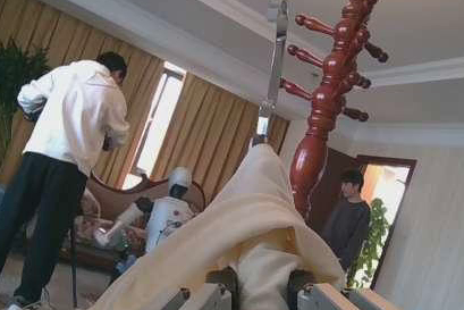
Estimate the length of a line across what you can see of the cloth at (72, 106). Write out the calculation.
True span ~ 61.2 cm
Edge pixels: (68, 66), (80, 169)
Apparent span = sqrt((80 - 68)**2 + (169 - 66)**2) = 104 px
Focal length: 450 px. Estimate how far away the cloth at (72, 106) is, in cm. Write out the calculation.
Distance from the camera = focal length * true span / apparent span = 450 * 61.2 / 104 = 264.8 cm
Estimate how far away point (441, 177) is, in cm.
446.1
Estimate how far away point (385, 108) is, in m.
4.704
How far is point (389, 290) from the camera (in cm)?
451.9
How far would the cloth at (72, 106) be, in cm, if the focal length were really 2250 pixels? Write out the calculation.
Distance from the camera = focal length * true span / apparent span = 2250 * 61.2 / 104 = 1324.0 cm
